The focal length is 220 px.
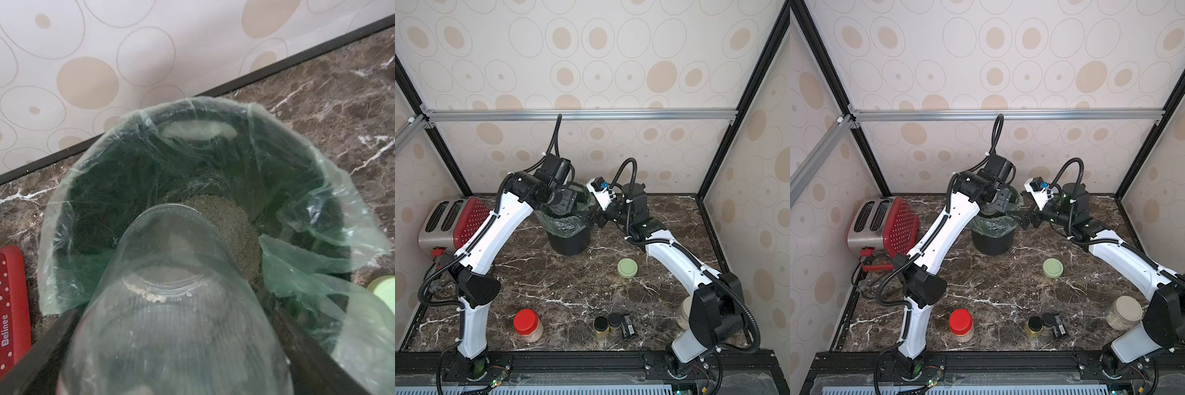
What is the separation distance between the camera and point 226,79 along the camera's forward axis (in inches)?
18.96

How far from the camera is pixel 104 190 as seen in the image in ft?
0.63

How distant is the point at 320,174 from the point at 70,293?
17.9 centimetres

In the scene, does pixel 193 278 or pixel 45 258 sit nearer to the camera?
pixel 193 278

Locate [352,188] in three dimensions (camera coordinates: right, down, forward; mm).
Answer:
(87, -5, 137)

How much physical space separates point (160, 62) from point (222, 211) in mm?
272

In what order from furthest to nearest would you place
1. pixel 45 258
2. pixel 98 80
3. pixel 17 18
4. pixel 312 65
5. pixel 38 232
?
pixel 312 65, pixel 38 232, pixel 98 80, pixel 17 18, pixel 45 258

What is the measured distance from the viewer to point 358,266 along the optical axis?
5.07 inches

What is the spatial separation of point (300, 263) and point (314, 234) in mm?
32

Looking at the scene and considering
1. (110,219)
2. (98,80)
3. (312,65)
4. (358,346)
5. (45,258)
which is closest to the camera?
(358,346)

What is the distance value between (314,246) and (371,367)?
0.06 m

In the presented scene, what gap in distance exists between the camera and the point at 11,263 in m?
0.37

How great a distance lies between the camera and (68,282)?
0.486 ft

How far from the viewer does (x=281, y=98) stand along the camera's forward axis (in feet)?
1.45

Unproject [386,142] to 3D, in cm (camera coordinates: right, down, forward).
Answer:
(31.2, -8.7, 40.7)

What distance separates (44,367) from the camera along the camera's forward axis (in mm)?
60

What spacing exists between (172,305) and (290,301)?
4.33 inches

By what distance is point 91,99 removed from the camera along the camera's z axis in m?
0.40

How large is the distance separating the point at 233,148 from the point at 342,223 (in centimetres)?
10.2

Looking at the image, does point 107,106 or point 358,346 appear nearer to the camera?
point 358,346

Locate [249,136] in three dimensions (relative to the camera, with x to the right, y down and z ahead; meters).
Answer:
(0.039, -0.044, 0.175)

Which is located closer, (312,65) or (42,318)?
(42,318)

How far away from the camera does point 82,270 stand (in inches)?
6.39
